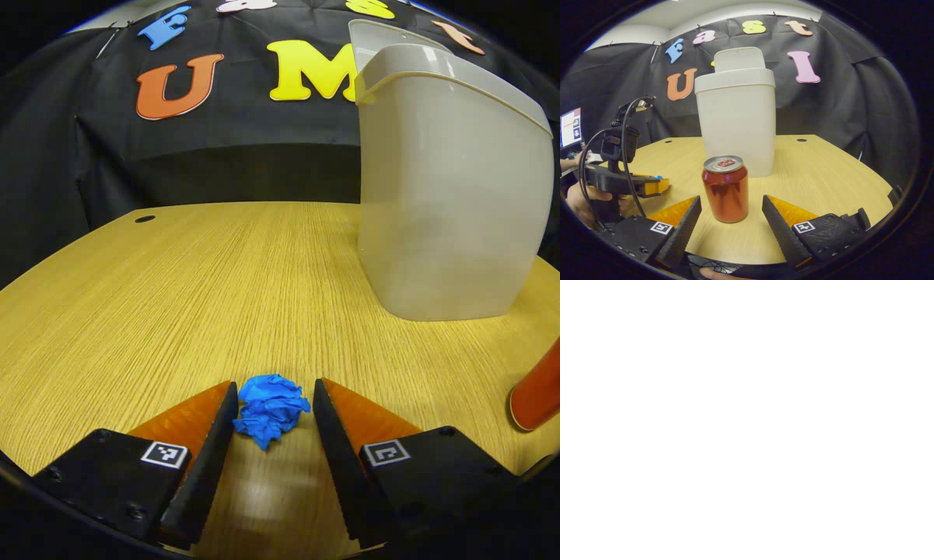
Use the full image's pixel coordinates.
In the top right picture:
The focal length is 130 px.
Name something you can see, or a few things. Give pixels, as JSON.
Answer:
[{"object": "lit monitor", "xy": [566, 129]}]

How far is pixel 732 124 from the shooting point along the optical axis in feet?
0.906

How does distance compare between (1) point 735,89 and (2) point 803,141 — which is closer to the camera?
(1) point 735,89

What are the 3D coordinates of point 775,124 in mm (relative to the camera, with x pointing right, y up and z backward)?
(67, 41, -286)

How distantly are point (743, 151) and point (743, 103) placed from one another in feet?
0.415

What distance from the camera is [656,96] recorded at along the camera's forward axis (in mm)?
851

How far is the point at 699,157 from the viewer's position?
460 millimetres

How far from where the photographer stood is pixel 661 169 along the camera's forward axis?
1.113 ft

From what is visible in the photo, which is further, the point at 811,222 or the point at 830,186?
the point at 830,186

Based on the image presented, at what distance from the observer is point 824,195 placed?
0.648 feet

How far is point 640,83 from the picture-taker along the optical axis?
740mm

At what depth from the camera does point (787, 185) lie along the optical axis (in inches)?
10.10

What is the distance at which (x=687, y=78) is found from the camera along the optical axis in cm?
80.6

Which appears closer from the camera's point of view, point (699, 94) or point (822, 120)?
point (699, 94)

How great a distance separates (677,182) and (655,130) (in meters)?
0.978

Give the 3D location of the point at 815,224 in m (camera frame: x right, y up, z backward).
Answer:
(0.056, -0.070, -0.061)

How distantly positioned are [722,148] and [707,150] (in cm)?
4.5

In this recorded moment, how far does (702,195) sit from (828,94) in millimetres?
881
